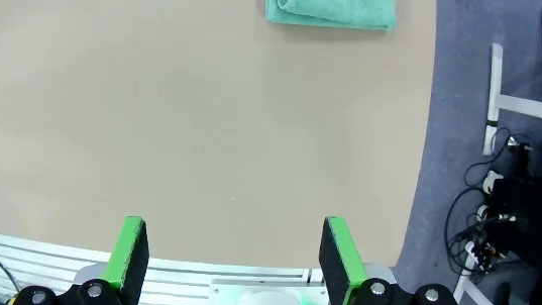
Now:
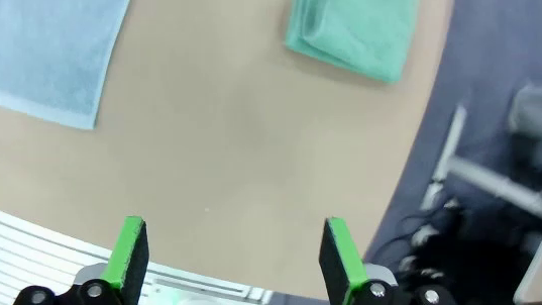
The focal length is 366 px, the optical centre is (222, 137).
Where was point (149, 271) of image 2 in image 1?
[204, 272]
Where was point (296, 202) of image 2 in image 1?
[323, 173]
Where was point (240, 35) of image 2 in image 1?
[223, 23]
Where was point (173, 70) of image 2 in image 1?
[168, 73]
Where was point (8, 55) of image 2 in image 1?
[19, 98]
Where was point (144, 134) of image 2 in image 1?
[158, 140]
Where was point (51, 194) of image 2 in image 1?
[87, 216]
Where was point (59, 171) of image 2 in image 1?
[88, 193]
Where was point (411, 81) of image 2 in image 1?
[411, 22]
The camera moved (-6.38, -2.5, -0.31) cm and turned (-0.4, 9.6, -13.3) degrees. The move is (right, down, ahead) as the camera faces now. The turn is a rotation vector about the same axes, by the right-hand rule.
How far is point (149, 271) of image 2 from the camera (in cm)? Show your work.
In image 1: (204, 272)
Lens distortion: too large to triangulate
Estimated depth ≈ 66.3 cm
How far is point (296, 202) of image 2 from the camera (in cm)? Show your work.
In image 1: (323, 173)
Lens distortion: small
With the camera's turn undone = (323, 173) rotated by (0.4, -9.6, 13.3) degrees = (250, 184)
Disparity in x = 250 - 296 = -46 px
Pixels from centre = 250 - 222 = 28 px
Depth = (focal length × move right - pixels from centre × move ahead) / disparity = (366 × (-6.38) - 28 × (-0.31)) / (-46) = (-2335.08 - (-8.68)) / (-46) = -2326.4 / (-46) = 50.6 cm
